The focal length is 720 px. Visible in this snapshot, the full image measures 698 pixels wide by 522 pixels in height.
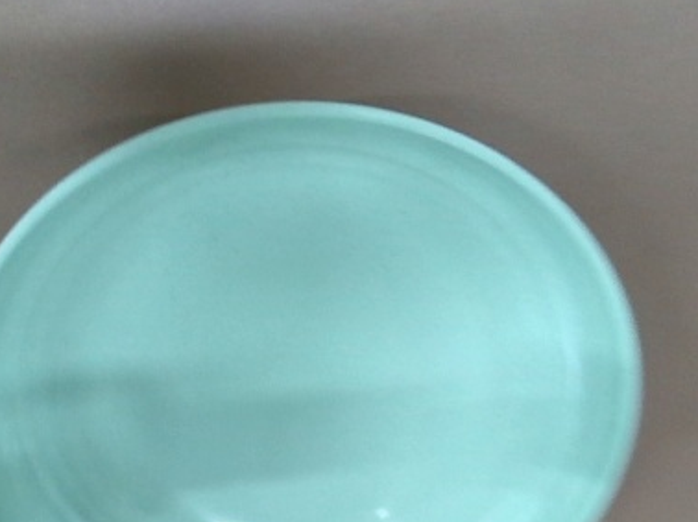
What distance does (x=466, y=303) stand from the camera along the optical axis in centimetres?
21.5

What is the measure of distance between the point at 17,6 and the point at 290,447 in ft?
0.484

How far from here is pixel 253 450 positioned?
224 millimetres

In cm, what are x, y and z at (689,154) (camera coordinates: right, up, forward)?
(9.5, 2.9, 21.7)

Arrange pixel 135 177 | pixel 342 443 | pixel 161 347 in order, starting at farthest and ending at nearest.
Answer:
pixel 342 443 > pixel 161 347 > pixel 135 177

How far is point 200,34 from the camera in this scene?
0.608ft

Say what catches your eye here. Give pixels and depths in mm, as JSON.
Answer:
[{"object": "green plate", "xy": [294, 369], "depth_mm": 216}]

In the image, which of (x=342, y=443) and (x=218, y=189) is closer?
(x=218, y=189)

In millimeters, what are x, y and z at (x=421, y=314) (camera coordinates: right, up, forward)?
(21, -16, 216)

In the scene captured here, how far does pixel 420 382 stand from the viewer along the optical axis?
0.223 m

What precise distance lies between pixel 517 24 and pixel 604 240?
6.8cm

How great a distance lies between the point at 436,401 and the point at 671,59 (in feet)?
0.374

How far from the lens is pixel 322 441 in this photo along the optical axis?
22.7cm

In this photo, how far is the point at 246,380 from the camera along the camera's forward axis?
21.6 cm

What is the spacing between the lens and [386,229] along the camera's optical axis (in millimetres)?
204

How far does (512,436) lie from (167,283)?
0.119m

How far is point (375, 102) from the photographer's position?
0.652ft

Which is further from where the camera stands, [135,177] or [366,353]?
[366,353]
